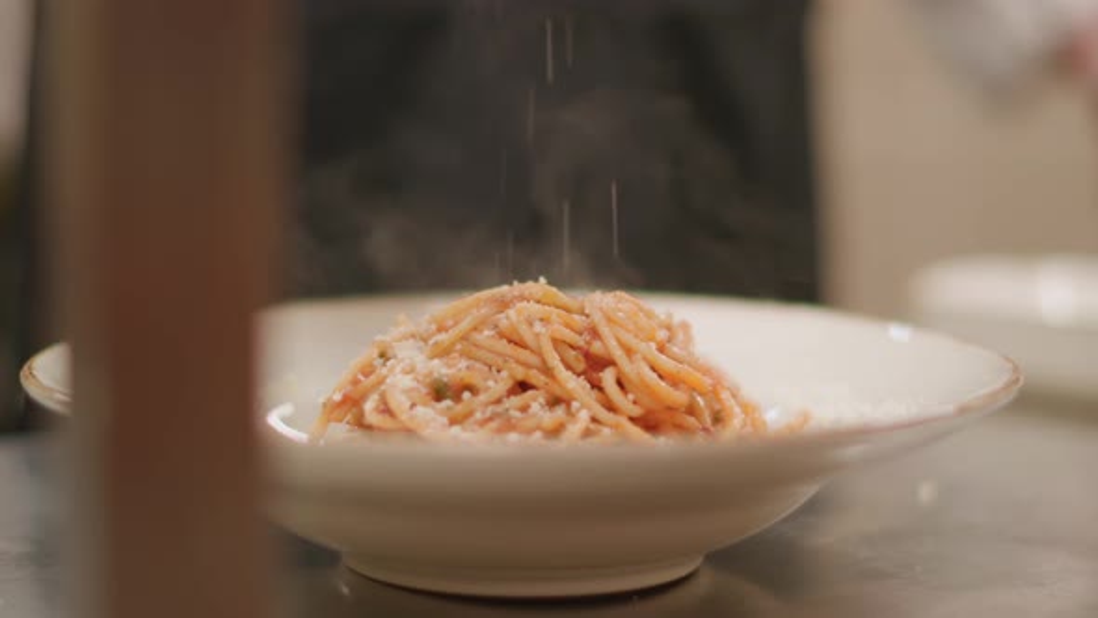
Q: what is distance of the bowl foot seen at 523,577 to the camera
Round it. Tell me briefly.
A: Roughly 58 centimeters from the viewpoint.
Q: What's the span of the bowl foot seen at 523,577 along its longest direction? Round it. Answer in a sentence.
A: That's around 10 centimeters.
